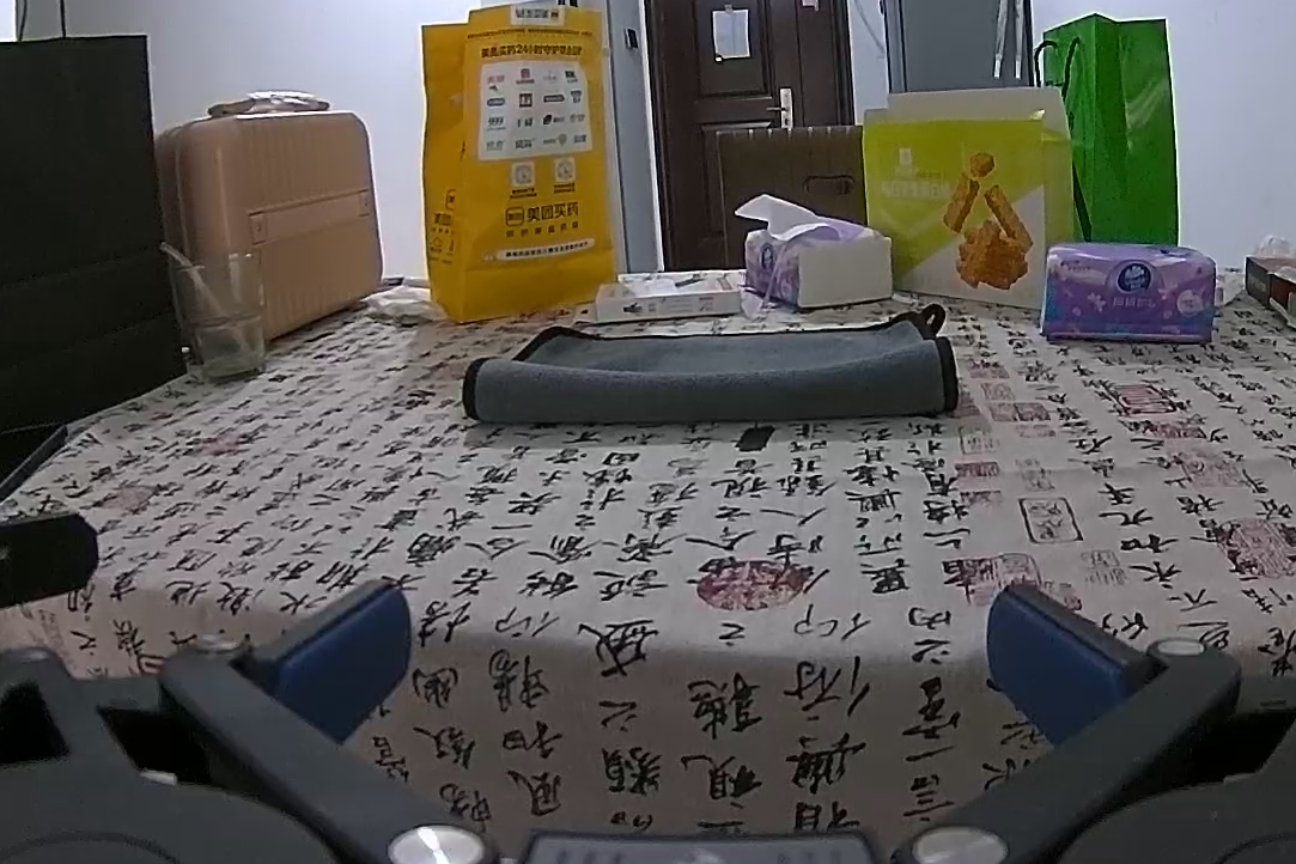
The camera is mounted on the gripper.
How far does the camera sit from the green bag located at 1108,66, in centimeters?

72 cm

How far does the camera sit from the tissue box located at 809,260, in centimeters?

78 cm

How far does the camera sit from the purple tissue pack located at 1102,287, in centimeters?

61 cm

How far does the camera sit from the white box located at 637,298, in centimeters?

80 cm

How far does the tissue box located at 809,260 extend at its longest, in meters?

0.15 m

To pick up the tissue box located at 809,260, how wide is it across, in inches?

3 in

